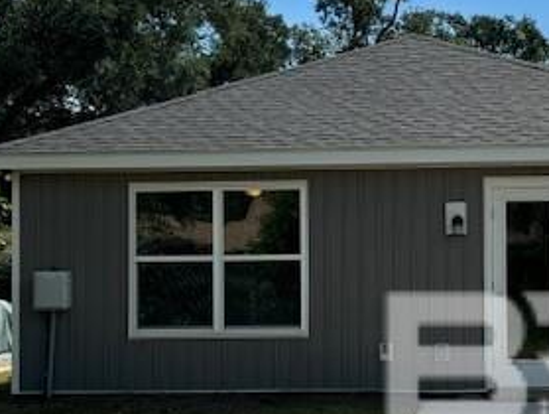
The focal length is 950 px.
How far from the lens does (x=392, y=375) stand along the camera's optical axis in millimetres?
8895

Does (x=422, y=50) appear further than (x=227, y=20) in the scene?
No

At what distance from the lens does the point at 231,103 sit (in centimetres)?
1018

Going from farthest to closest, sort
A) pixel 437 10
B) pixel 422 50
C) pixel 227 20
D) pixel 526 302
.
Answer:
pixel 437 10, pixel 227 20, pixel 422 50, pixel 526 302

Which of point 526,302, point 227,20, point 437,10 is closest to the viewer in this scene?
point 526,302

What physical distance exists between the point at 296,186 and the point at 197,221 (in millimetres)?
1026

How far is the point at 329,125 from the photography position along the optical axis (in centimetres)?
925

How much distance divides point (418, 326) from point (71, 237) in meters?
3.47

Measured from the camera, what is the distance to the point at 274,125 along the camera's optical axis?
9.39 metres

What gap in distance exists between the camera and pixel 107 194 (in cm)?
943

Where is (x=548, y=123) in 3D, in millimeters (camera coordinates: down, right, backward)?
(-794, 2577, -8722)

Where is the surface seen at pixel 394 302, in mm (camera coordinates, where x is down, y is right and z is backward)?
(902, 1134, -8851)

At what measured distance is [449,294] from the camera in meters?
8.74

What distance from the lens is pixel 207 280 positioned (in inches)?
365

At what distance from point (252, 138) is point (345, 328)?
1996 millimetres

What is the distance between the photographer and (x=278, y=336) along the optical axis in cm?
908

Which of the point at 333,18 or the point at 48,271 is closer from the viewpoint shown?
the point at 48,271

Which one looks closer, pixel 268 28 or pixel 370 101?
pixel 370 101

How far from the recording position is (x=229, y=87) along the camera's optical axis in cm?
1070

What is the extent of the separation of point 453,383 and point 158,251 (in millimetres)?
3109

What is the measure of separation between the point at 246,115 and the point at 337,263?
1.87 m

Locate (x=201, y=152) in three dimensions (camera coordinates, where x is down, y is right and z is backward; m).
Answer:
(-0.50, -0.66, -8.94)

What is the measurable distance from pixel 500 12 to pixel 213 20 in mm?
11592
